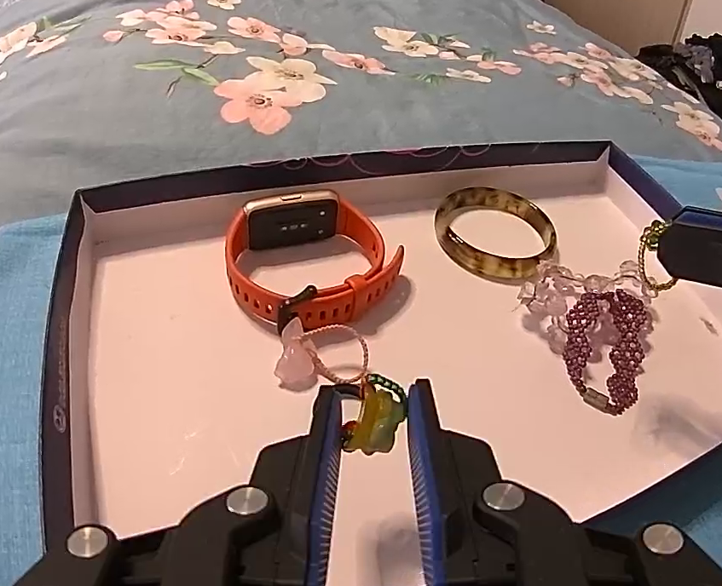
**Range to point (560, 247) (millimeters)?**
255 mm

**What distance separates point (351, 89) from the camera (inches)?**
19.6 in

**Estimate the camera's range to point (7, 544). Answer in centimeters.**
12.5 cm

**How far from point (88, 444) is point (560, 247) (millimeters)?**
230 mm

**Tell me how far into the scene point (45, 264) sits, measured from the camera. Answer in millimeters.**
211 mm

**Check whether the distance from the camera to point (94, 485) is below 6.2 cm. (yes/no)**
no

